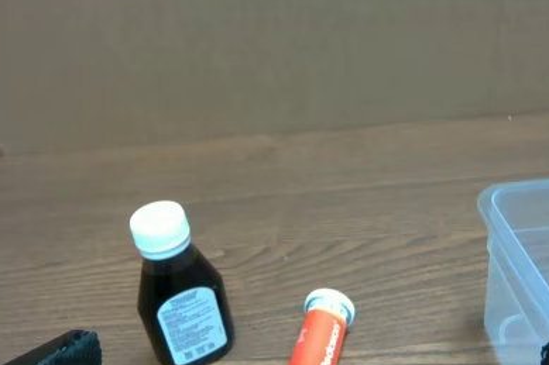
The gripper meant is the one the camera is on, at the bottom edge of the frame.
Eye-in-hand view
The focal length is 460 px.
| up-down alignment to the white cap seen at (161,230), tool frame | Down 5.5 centimeters. |
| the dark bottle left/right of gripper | Left. |
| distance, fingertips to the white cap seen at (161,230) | 17.8 centimeters. |
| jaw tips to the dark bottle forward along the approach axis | 14.1 centimeters. |
